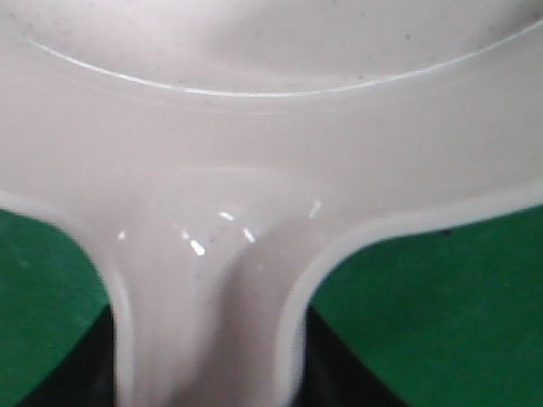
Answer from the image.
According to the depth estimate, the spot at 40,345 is 210 mm from the camera.
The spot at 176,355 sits 93 mm from the camera.
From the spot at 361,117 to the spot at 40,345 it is 146 mm.
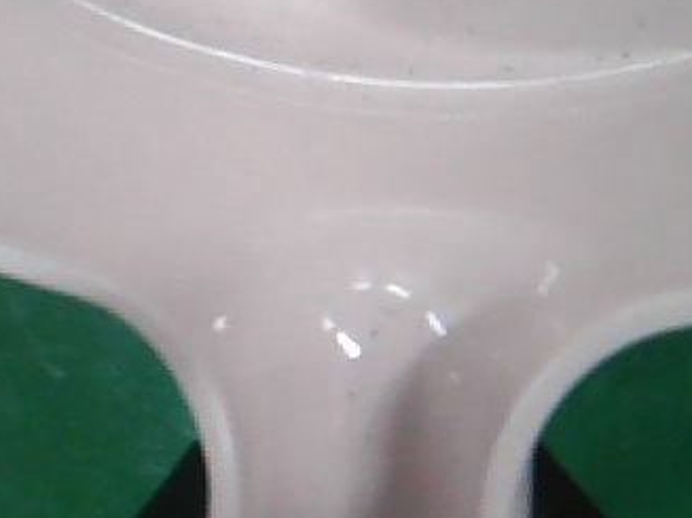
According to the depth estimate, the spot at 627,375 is 185 mm from the camera.
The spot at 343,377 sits 99 mm from the camera.
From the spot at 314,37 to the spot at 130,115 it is 43 mm.
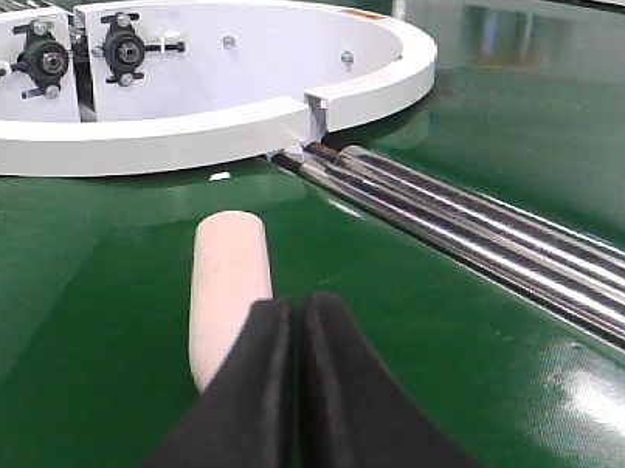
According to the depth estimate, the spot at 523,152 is 681 mm from the camera.
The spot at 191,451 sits 78 mm from the camera.
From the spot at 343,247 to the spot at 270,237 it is 51 mm.
